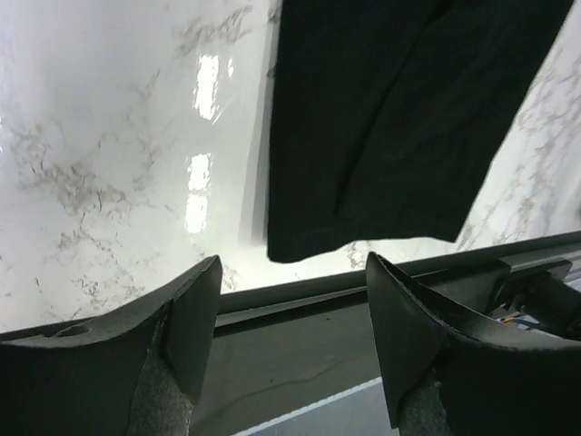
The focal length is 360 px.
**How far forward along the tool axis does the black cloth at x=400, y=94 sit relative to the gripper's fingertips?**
12cm

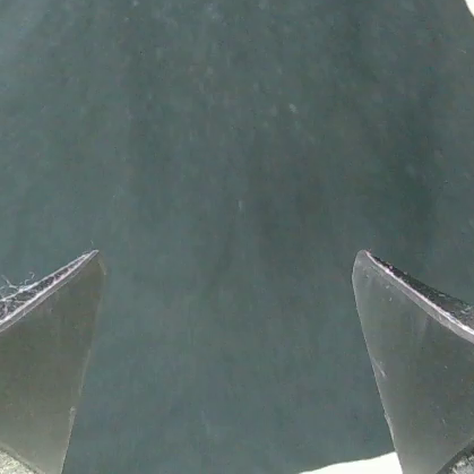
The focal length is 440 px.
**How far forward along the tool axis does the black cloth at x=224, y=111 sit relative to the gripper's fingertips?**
11cm

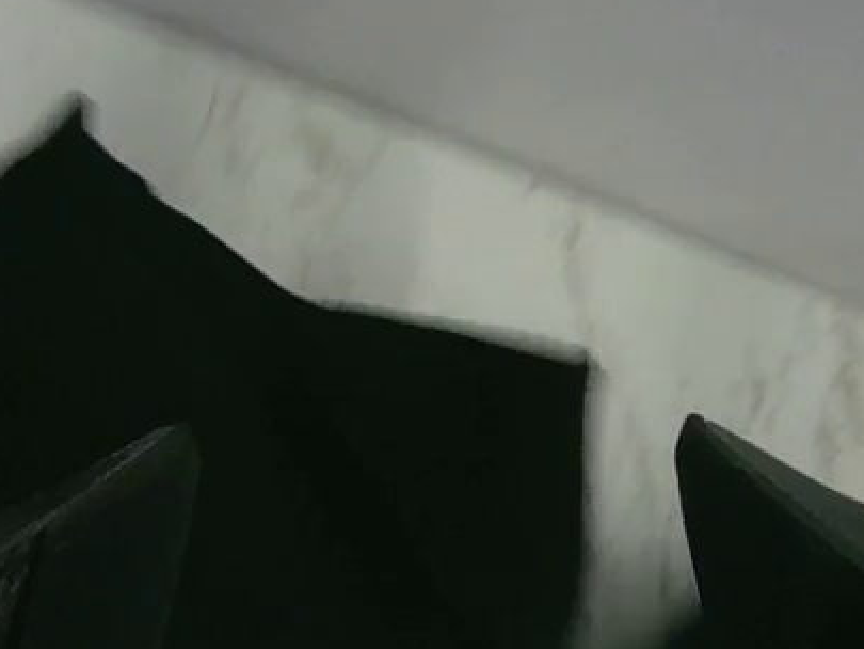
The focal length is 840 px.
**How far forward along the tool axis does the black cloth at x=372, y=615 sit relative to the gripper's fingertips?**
7cm

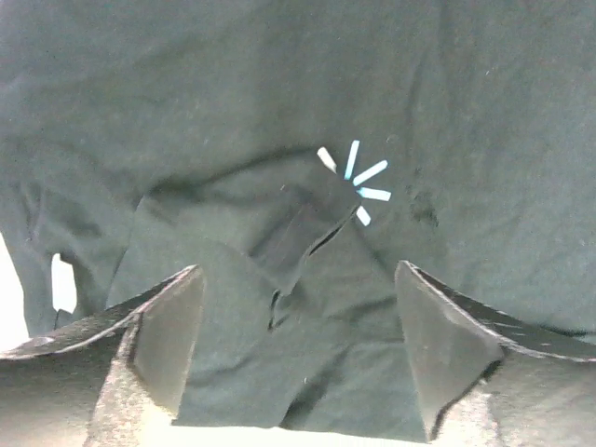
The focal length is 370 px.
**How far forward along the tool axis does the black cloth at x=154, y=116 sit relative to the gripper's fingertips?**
10cm

